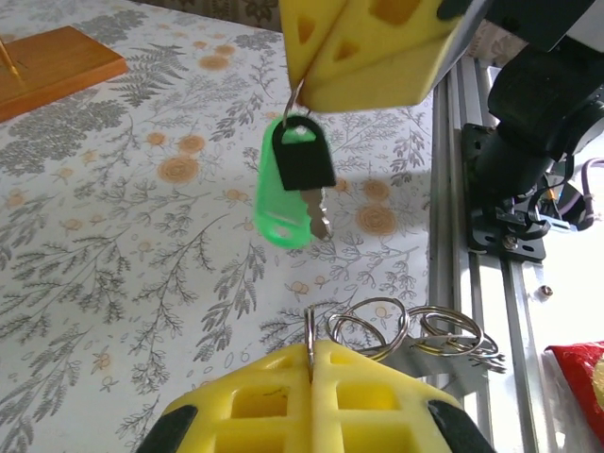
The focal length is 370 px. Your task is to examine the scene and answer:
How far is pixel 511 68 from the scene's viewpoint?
305 millimetres

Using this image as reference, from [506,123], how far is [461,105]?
0.657 feet

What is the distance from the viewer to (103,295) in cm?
27.6

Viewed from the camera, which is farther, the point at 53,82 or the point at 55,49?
the point at 55,49

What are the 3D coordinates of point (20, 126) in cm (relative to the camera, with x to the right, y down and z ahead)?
(-30.0, -10.5, 38.3)

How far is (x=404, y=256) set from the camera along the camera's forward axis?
0.33 meters

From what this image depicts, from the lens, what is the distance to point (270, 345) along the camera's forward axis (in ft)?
0.87

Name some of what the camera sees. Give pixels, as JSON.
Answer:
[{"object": "green key", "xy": [270, 198]}]

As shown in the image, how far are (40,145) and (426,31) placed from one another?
1.358 ft

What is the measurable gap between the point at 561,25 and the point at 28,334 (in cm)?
33.5

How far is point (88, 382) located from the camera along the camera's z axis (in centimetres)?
23.7

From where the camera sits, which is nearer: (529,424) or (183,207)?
(529,424)

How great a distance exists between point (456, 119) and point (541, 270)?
0.763ft

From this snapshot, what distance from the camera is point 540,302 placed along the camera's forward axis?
0.31 m

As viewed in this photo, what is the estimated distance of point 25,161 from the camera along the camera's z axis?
0.35m

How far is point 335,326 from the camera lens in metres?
0.27

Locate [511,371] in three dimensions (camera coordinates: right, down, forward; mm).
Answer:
(154, 108, 272)

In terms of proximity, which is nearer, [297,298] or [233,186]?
[297,298]
